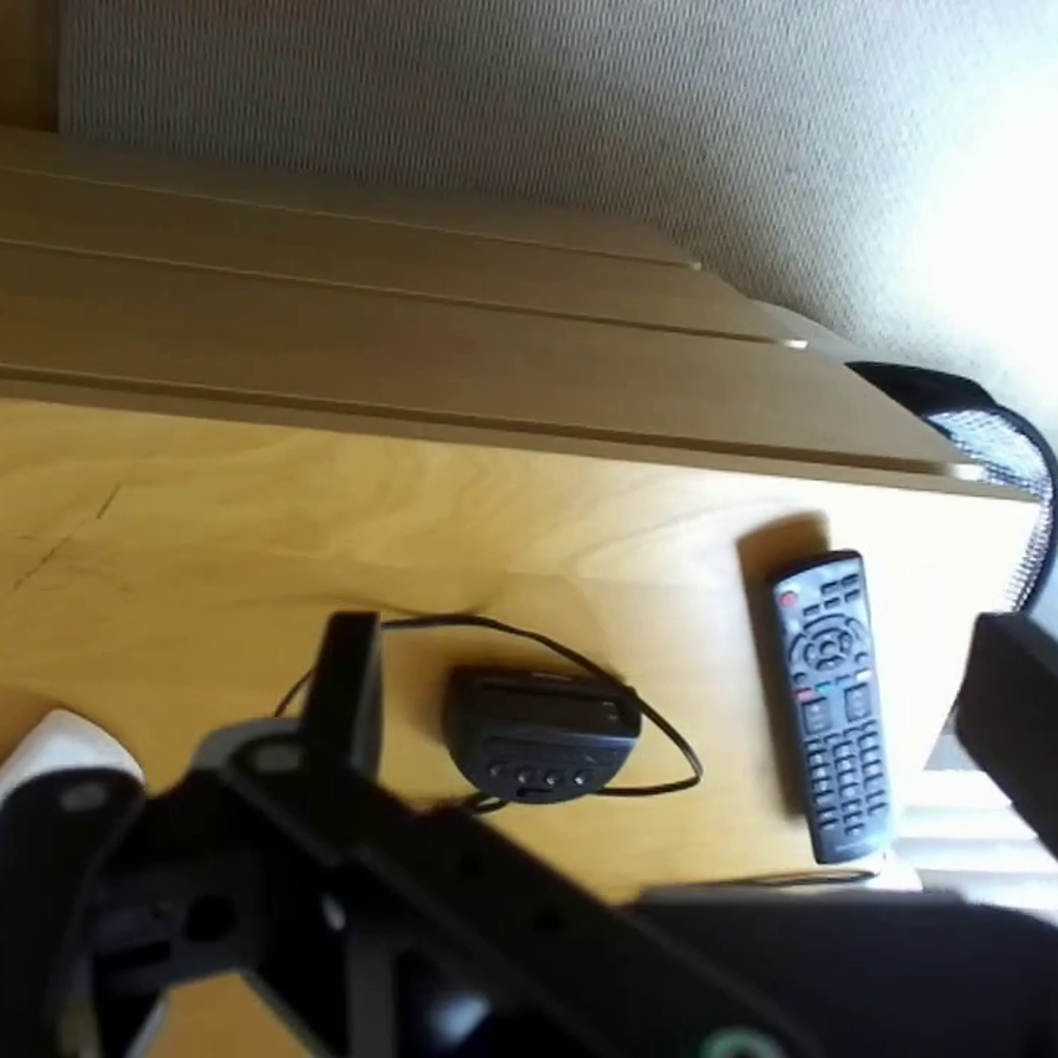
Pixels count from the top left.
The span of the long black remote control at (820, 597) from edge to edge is 4.7 centimeters.
